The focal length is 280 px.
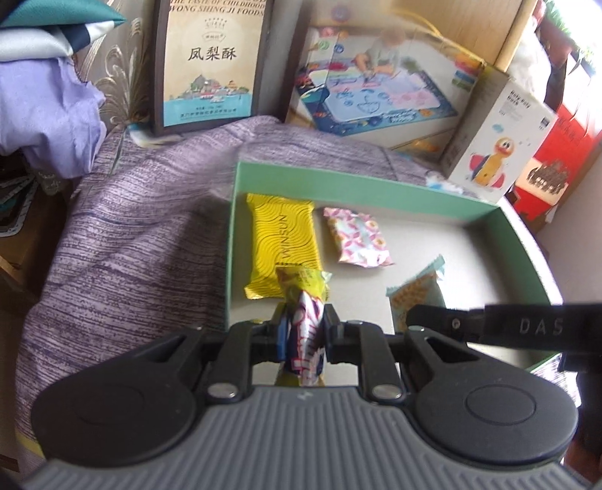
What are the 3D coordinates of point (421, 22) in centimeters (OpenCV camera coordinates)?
(18.7, -34.5, 31.1)

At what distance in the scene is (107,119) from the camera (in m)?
0.325

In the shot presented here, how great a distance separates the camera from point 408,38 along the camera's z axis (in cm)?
32.0

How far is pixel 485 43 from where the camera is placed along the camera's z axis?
345 mm

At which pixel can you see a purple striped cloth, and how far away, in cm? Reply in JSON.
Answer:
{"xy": [132, 245], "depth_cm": 20.9}

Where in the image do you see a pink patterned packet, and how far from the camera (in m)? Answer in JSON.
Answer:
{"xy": [358, 238], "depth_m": 0.288}

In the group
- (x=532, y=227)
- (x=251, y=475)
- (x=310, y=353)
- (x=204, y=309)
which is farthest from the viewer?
(x=532, y=227)

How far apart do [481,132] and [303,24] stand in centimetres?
33.2

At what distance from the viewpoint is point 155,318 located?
19.5 centimetres

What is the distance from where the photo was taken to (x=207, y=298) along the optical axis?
0.719 ft

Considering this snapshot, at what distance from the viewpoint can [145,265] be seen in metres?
0.211

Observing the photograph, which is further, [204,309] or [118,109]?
[118,109]

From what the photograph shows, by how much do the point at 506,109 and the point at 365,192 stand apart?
0.312m

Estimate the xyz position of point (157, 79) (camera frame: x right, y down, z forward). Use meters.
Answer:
(-0.193, -0.214, 0.287)

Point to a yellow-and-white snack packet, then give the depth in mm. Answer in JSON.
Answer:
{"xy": [305, 294], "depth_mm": 125}

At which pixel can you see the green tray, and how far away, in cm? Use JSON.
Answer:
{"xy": [339, 181], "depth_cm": 28.8}

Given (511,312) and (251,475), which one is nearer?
(251,475)

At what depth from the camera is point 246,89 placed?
14.84 inches

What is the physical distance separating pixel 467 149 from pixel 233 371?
0.499m

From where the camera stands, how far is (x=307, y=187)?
0.945 ft

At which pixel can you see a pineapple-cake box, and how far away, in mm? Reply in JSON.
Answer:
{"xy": [211, 64], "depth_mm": 320}

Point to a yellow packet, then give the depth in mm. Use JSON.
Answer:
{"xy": [282, 241], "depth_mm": 250}

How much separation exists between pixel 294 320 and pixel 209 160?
283mm
